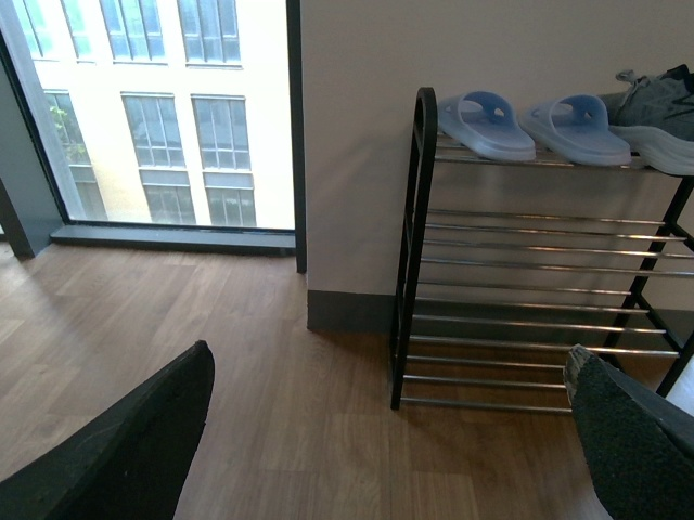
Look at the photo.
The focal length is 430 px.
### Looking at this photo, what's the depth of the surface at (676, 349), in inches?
Close to 29.3 inches.

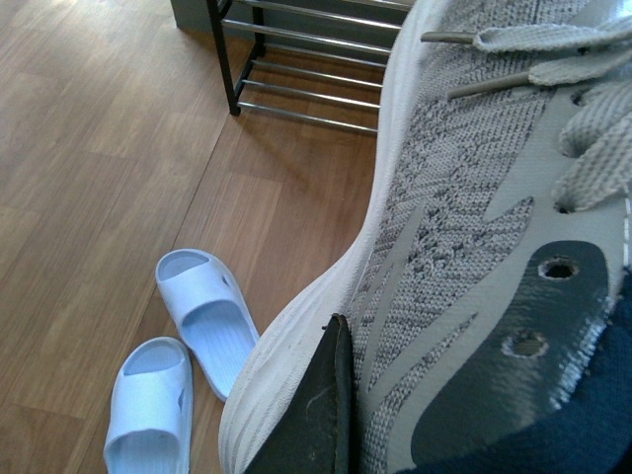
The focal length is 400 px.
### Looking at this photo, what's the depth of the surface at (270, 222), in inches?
Close to 24.6 inches.

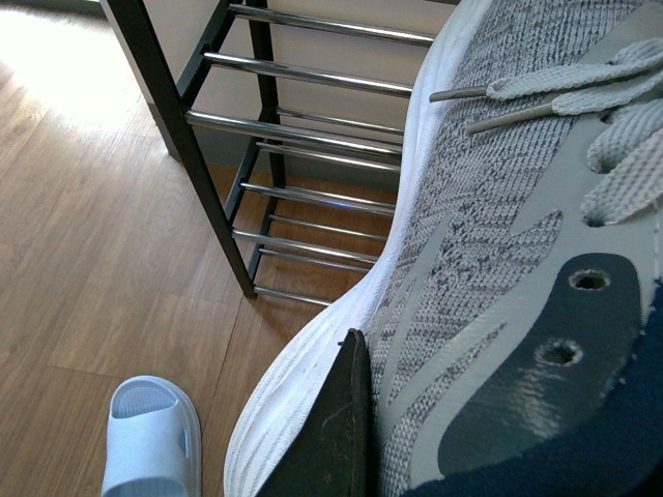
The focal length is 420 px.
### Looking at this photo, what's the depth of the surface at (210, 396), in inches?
Close to 23.4 inches.

